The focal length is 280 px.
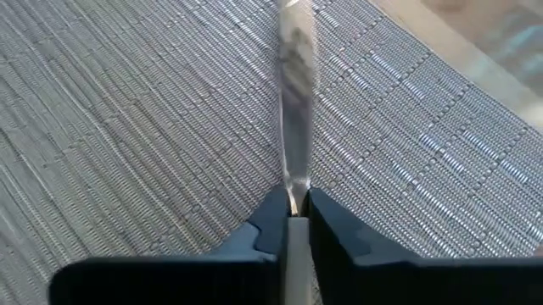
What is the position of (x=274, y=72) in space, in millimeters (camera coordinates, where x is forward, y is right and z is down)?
(133, 2, -39)

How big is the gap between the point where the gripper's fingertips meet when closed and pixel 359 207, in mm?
27

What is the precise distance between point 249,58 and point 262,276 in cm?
11.6

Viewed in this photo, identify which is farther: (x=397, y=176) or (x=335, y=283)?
(x=397, y=176)

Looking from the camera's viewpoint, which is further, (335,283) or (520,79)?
(520,79)

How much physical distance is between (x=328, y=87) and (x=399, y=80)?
3.5 cm

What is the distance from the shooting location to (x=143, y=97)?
0.403ft

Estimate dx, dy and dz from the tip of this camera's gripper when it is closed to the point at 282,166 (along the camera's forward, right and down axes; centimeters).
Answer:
(1.1, -0.5, -1.3)

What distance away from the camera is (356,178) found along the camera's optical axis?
11.8 cm

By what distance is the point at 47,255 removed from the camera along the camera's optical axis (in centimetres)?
10.4

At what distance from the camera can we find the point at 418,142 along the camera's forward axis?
124 mm

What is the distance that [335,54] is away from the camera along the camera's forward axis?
0.446ft

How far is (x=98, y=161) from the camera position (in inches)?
4.51

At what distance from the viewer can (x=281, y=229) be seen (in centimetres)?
7.2

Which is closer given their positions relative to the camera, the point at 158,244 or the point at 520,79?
the point at 158,244

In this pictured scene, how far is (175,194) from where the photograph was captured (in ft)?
0.37

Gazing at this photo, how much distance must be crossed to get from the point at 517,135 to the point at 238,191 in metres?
0.13

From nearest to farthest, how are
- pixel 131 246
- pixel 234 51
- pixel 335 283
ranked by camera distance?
1. pixel 335 283
2. pixel 131 246
3. pixel 234 51

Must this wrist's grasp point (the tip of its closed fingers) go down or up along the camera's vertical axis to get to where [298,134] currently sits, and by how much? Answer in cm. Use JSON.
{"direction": "up", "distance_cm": 2.7}

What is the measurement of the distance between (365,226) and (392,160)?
0.06 metres

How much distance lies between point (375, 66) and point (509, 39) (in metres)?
0.08

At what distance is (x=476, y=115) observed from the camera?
0.13 meters

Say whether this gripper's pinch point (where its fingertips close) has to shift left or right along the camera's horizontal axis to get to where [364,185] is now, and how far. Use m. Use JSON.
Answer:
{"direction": "right", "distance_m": 0.029}

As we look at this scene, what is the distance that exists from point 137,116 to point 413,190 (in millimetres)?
124

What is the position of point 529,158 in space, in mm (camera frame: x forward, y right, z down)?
(124, 118, 2)

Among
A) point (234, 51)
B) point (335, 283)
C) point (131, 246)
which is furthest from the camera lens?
point (234, 51)

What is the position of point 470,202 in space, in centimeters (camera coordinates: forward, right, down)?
(11.8, 8.6, 2.1)
